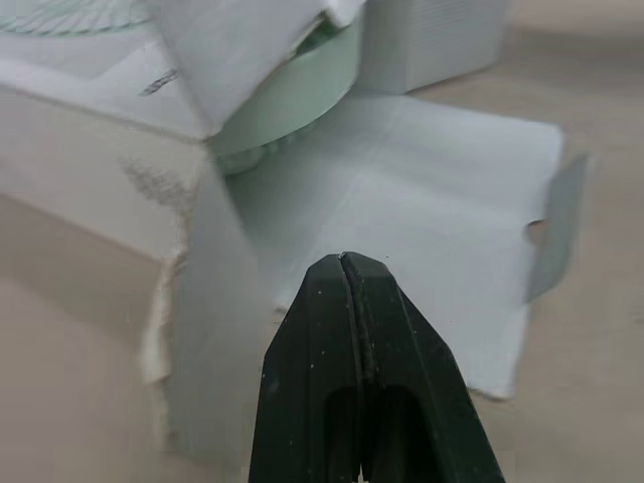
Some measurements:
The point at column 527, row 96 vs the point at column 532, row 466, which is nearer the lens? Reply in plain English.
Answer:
The point at column 532, row 466.
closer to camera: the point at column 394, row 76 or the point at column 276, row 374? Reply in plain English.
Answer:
The point at column 276, row 374, it seems.
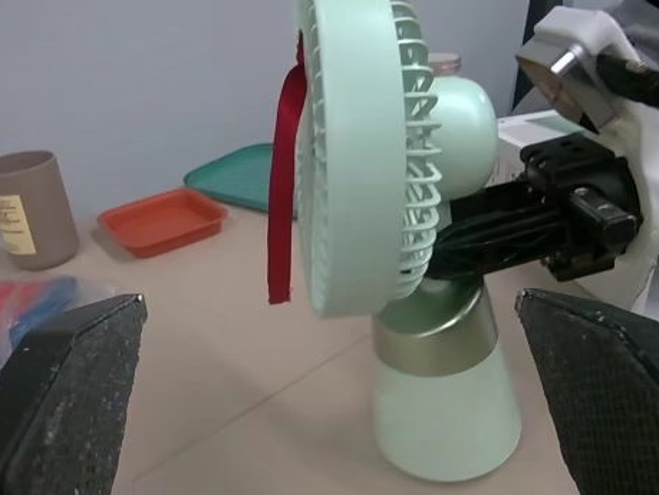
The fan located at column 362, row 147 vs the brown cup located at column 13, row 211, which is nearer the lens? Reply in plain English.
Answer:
The fan.
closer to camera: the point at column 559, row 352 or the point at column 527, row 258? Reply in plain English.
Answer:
The point at column 559, row 352, it seems.
